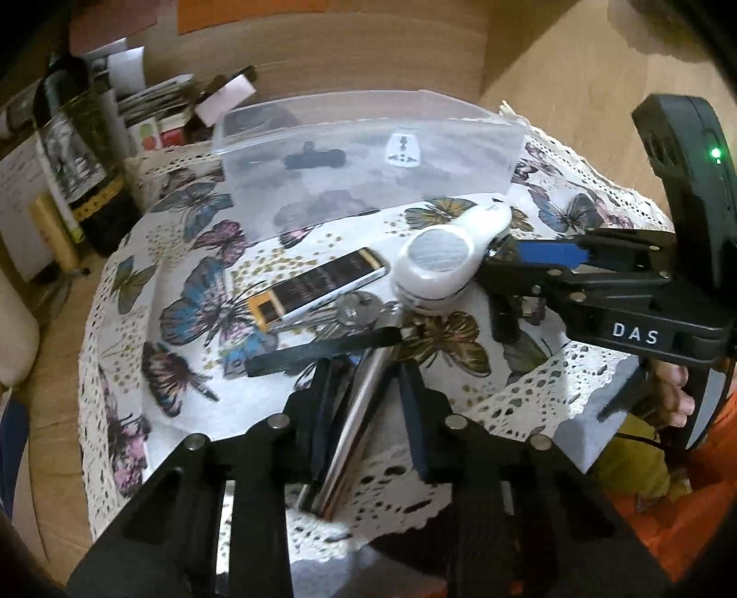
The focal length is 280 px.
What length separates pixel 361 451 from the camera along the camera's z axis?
0.101 m

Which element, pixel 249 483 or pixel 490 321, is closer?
pixel 249 483

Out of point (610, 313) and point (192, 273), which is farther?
point (192, 273)

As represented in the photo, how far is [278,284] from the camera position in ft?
0.485

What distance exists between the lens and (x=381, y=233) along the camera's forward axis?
7.60 inches

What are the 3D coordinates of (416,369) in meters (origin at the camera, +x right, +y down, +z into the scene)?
(0.019, 0.028, 0.107)

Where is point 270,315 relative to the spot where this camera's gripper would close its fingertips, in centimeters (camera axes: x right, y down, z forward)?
(-4.9, -2.6, 0.4)

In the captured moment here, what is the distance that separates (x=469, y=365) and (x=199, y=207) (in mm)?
242

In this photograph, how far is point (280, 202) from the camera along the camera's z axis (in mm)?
169

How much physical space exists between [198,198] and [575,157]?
1.648 ft

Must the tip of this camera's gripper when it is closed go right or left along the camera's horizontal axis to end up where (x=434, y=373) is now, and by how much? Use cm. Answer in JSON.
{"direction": "right", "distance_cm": 3.1}

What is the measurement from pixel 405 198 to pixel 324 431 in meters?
0.183

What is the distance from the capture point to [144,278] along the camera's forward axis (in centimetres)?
15.8

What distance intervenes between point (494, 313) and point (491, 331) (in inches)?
0.47

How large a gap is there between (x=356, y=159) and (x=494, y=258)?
0.107m

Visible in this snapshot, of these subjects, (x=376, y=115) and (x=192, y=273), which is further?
(x=376, y=115)

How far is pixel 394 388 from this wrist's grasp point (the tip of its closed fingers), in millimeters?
17

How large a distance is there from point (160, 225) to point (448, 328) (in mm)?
246

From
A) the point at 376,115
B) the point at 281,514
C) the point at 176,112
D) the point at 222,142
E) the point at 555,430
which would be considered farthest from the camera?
the point at 376,115

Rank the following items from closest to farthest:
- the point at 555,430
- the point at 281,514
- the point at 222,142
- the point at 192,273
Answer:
the point at 281,514
the point at 555,430
the point at 222,142
the point at 192,273

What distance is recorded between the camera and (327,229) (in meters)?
0.192

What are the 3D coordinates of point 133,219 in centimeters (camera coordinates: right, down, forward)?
(-23.3, -7.7, 20.0)

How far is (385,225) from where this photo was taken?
0.199 m

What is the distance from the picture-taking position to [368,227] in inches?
7.75

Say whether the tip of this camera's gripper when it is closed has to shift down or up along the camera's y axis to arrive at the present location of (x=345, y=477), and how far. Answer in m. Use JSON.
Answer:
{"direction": "down", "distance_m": 0.033}

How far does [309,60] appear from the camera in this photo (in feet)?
0.964

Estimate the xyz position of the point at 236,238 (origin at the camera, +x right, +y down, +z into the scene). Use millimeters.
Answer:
(-95, -42, 185)
